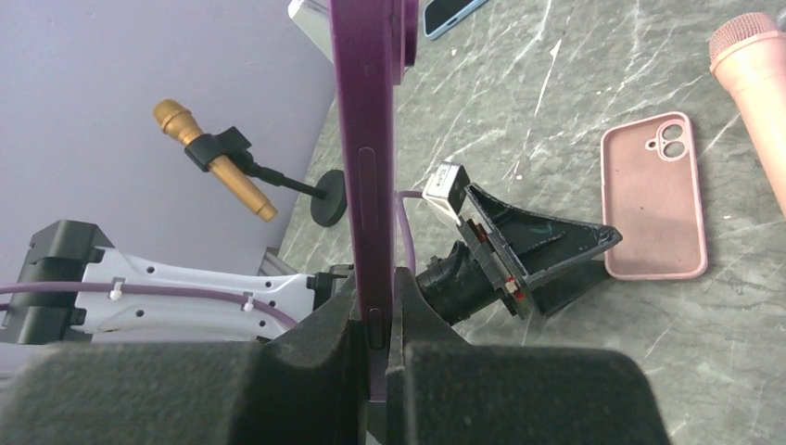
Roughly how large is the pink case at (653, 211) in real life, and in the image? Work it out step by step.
True span ≈ 15.4 cm
Edge pixels: (648, 118), (657, 279)
Span in pixels = √((657 - 648)² + (279 - 118)²) = 161 px
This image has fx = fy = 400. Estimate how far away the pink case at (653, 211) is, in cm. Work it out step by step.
Depth = focal length × true span / span in pixels = 400 × 15.4 / 161 = 38.3 cm
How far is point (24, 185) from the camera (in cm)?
61.4
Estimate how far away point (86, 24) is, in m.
0.621
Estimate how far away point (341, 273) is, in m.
0.383
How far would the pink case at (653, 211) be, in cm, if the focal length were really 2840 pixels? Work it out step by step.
Depth = focal length × true span / span in pixels = 2840 × 15.4 / 161 = 271.7 cm
